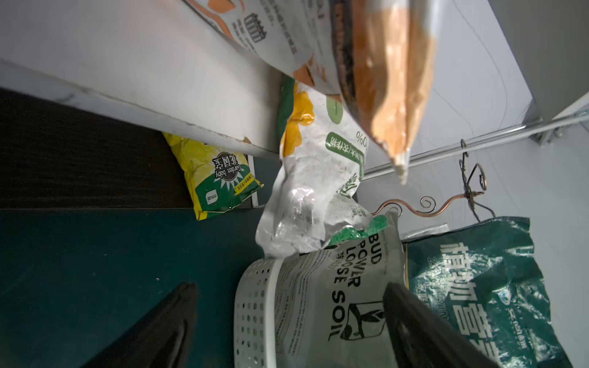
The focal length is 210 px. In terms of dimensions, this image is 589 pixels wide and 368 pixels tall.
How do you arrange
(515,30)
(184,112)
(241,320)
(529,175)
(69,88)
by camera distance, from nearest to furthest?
(69,88)
(184,112)
(515,30)
(241,320)
(529,175)

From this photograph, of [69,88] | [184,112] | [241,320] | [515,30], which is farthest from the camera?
[241,320]

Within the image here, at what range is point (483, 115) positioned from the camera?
0.600 m

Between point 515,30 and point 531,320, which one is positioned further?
point 531,320

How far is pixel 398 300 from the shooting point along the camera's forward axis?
0.088 metres

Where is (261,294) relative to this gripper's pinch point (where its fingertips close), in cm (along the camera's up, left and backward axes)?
(-6.3, 3.2, -12.0)

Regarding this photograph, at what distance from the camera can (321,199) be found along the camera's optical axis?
0.118 metres

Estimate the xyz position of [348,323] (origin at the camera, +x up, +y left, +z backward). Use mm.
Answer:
(-122, -51, -186)

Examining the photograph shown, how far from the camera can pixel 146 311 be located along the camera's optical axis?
19.2cm

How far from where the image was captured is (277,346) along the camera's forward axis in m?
0.208

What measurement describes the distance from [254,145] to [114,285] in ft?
0.592

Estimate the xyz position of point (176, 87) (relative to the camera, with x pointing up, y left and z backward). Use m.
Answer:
(0.034, 0.045, -0.081)

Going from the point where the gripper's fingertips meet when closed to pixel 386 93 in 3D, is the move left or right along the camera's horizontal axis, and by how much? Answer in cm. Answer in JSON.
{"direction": "right", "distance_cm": 2.4}

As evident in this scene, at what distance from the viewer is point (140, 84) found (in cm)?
7.0

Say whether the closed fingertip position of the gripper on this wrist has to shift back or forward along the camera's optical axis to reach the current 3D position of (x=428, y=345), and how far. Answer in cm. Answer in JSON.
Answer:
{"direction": "back", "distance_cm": 2.5}

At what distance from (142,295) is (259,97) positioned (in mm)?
202

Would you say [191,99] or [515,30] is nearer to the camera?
[191,99]

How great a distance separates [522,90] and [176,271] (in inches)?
32.82

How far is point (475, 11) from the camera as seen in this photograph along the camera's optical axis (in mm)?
371

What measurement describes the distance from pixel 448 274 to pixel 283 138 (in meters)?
0.305

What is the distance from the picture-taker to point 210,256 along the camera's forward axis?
25.5 cm

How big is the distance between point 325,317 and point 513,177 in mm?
776

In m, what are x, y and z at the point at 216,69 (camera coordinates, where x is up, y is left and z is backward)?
(0.050, 0.037, -0.101)

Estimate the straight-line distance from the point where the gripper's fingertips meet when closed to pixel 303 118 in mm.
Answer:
89

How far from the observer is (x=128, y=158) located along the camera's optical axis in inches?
8.09

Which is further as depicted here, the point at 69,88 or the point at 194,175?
the point at 194,175

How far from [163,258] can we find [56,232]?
0.082m
